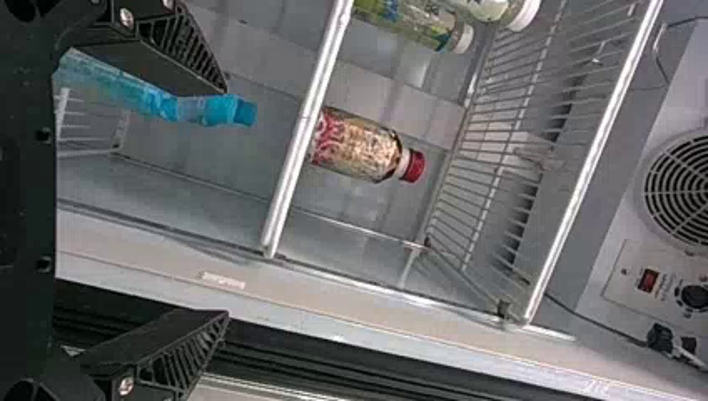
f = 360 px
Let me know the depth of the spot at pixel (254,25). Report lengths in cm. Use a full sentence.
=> Along the camera's viewing axis, the spot at pixel (254,25) is 62.3 centimetres out.
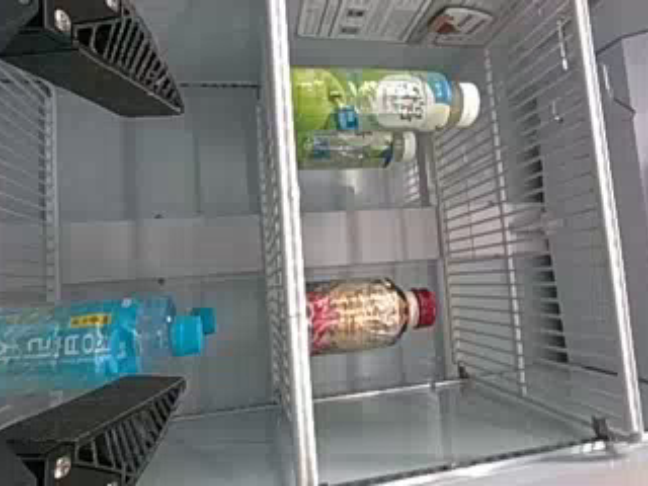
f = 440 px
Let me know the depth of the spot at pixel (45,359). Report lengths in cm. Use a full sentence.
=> Along the camera's viewing axis, the spot at pixel (45,359) is 31.8 centimetres out.
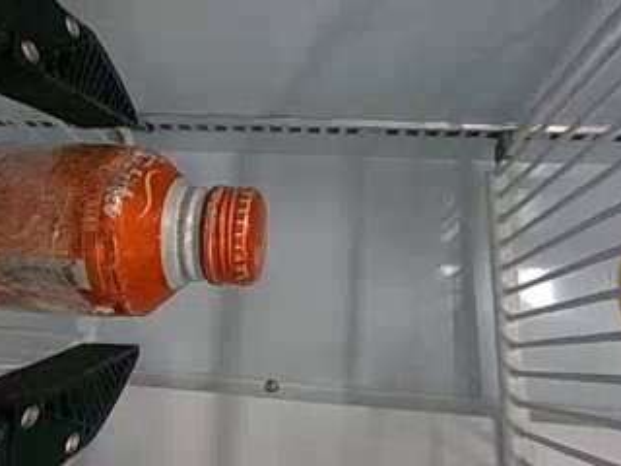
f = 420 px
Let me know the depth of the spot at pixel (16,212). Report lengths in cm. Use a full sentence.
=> Along the camera's viewing axis, the spot at pixel (16,212) is 13.1 centimetres out.
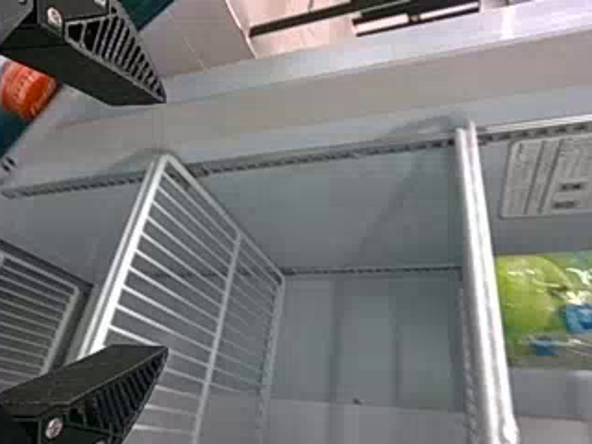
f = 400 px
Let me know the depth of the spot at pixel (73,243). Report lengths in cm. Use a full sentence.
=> Along the camera's viewing axis, the spot at pixel (73,243) is 66.0 centimetres out.
